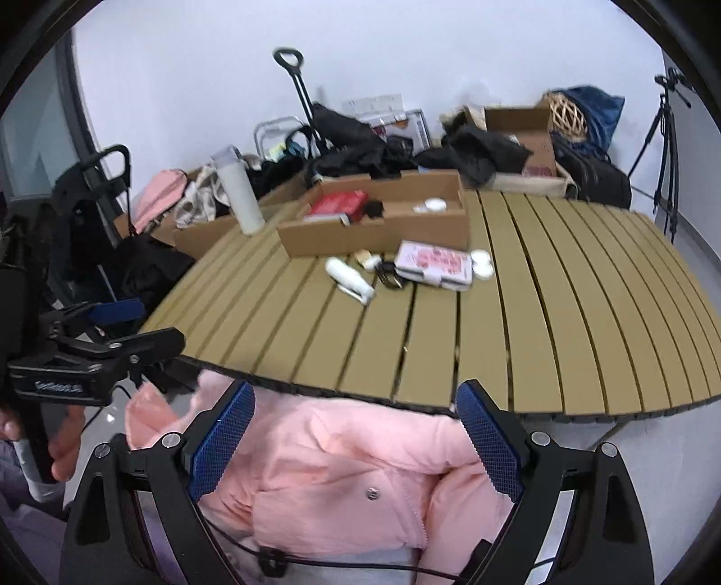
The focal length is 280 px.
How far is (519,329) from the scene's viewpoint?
281mm

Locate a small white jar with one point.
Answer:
[435, 205]

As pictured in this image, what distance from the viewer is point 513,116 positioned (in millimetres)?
527

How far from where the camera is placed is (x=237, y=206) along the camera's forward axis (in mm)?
573

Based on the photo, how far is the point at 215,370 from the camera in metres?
0.345

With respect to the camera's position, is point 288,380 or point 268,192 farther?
point 268,192

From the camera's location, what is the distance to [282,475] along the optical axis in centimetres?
18.0

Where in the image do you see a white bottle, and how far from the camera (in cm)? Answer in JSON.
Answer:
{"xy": [349, 276], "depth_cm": 37.9}

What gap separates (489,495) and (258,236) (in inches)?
25.31

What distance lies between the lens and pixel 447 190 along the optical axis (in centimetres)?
51.8

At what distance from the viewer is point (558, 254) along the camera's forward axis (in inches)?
14.04

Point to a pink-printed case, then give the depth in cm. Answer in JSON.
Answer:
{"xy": [435, 265], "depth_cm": 35.8}

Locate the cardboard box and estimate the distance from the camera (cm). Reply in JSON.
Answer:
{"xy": [379, 233], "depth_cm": 40.8}

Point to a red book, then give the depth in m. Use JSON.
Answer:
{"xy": [338, 203], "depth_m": 0.538}

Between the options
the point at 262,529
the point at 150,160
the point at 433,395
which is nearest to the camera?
the point at 262,529

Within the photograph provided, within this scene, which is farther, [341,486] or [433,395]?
[433,395]

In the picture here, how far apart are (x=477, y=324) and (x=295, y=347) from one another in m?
0.221

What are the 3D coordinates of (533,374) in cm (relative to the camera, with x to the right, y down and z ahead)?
(18.2, 7.1, 23.7)

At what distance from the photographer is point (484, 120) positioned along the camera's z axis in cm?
62.6

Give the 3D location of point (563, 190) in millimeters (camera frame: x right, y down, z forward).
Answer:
(534, -297, 520)

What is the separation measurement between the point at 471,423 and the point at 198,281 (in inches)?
23.00

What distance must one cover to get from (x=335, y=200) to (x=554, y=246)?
17.12 inches
